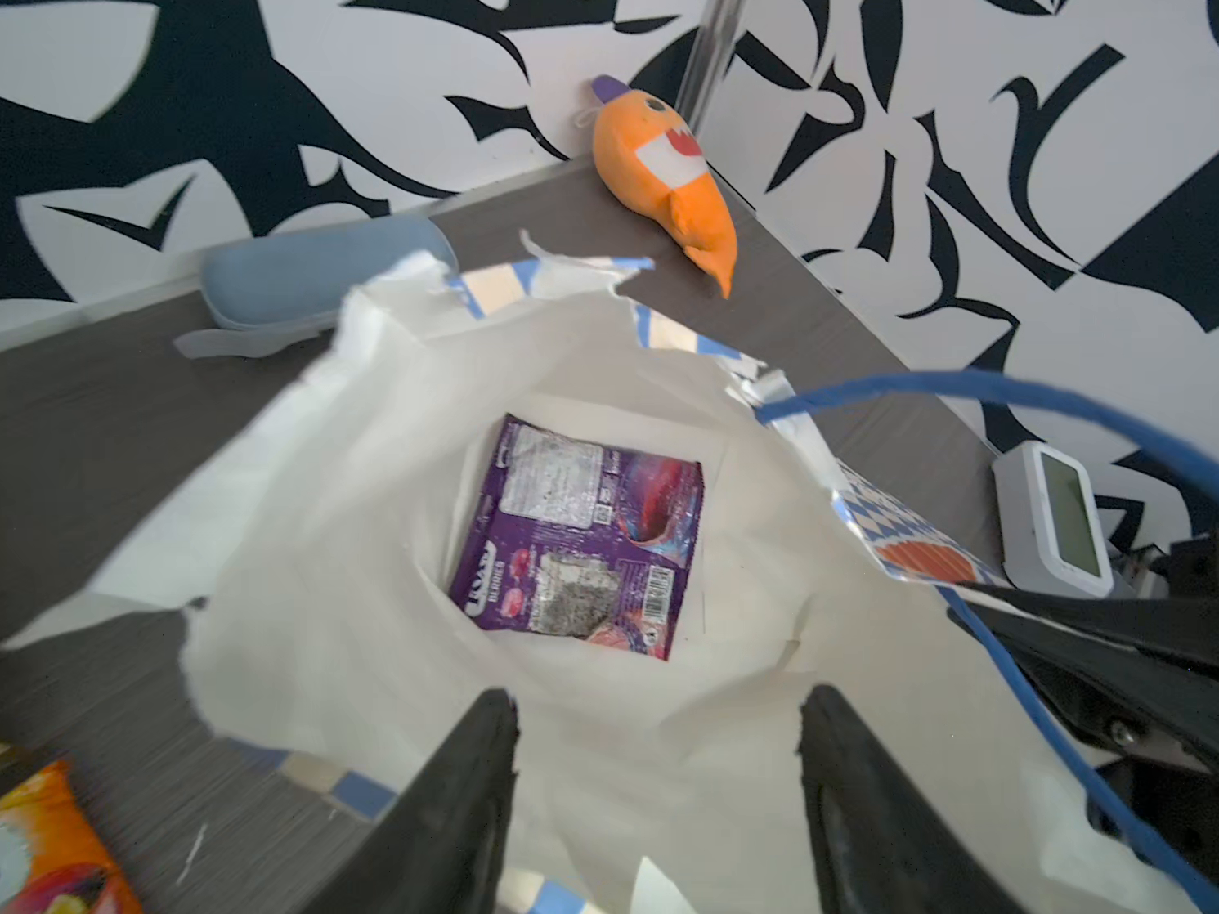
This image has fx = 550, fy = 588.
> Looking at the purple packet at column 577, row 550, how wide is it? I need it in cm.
Looks like 14.4 centimetres.
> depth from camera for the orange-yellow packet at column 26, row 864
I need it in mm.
245 millimetres or so.
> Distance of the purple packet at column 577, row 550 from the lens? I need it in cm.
It's roughly 35.5 centimetres from the lens.
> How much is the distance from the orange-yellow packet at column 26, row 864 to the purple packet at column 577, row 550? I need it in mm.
Looks like 278 millimetres.
